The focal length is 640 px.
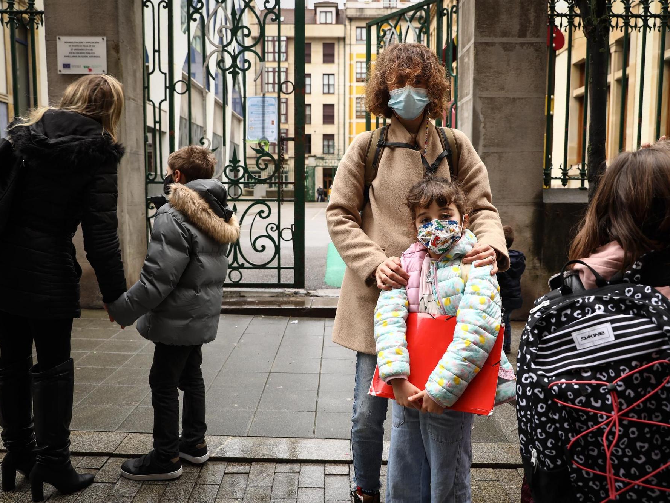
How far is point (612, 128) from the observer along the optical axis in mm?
12525

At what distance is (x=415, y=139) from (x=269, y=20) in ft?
19.0

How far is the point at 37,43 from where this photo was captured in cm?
1169

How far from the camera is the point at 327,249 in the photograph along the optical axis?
12.5 meters

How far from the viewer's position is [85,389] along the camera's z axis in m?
4.54

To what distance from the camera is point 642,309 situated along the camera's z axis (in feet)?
5.35

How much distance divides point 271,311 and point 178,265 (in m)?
3.68

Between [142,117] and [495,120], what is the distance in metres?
3.83

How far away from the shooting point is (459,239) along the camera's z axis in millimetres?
2325

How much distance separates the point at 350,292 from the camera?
271 cm

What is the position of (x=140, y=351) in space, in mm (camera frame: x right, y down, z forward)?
(-1678, 857, 5526)

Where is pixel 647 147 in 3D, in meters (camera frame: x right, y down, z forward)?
(0.96, -0.32, 1.95)

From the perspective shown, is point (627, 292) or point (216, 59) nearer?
point (627, 292)

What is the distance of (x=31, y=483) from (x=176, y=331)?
3.21 feet

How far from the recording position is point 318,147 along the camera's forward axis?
52.3 m

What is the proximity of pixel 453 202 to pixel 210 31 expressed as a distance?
5.55 m

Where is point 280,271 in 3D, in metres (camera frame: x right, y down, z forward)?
(-0.69, 0.25, 8.06)

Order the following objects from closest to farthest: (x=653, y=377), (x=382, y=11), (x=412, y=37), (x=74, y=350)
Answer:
(x=653, y=377) < (x=74, y=350) < (x=412, y=37) < (x=382, y=11)

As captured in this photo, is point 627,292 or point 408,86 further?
point 408,86

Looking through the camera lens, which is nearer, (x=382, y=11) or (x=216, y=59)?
(x=216, y=59)

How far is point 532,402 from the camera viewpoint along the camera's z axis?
1.74 m

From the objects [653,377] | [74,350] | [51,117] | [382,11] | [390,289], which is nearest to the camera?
[653,377]

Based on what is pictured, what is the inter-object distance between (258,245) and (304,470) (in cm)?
962
